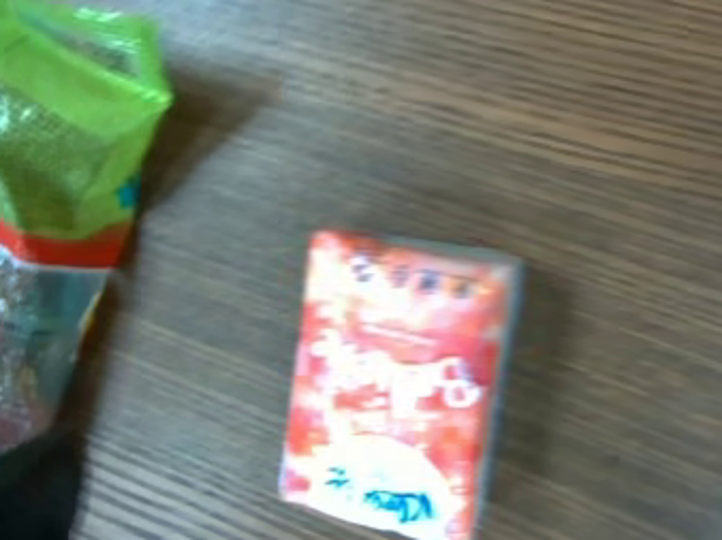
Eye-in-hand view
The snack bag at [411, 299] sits 6.6 inches from the camera.
